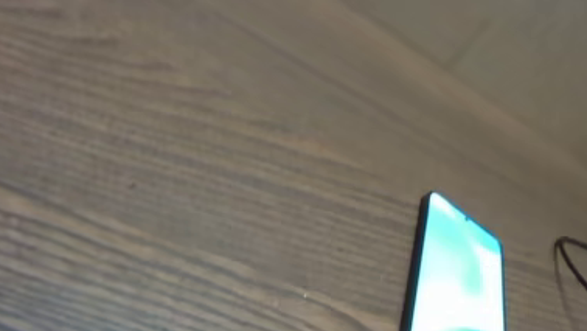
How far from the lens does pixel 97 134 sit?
9.77 inches

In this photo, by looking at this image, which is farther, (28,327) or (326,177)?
(326,177)

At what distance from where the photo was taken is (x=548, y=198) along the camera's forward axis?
20.64 inches

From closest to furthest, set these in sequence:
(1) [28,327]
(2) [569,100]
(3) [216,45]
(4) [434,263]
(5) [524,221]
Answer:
1. (1) [28,327]
2. (4) [434,263]
3. (3) [216,45]
4. (5) [524,221]
5. (2) [569,100]

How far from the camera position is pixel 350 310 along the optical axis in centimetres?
26.3

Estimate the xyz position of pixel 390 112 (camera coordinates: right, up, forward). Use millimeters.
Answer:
(85, 45, 436)

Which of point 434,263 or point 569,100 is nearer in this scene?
point 434,263

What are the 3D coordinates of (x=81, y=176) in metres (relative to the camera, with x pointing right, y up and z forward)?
(-0.092, -0.005, 0.229)

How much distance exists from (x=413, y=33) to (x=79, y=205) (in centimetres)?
44.9

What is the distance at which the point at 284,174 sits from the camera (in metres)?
0.305

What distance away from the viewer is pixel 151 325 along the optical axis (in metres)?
0.201

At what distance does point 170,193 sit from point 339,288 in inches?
3.98

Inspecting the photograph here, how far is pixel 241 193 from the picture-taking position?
275 millimetres

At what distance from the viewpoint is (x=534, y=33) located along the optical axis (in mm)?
564

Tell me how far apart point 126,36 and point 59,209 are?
13.1 centimetres

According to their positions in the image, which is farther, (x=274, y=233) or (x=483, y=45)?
(x=483, y=45)

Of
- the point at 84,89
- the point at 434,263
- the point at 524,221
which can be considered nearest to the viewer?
the point at 84,89

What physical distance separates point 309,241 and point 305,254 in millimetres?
10

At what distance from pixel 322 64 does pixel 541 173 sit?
30.9 centimetres

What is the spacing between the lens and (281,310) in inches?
9.45

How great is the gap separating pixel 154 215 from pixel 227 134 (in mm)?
79

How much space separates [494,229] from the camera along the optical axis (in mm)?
411

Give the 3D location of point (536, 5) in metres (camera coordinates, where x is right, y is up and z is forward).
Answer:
(0.266, 0.175, 0.542)
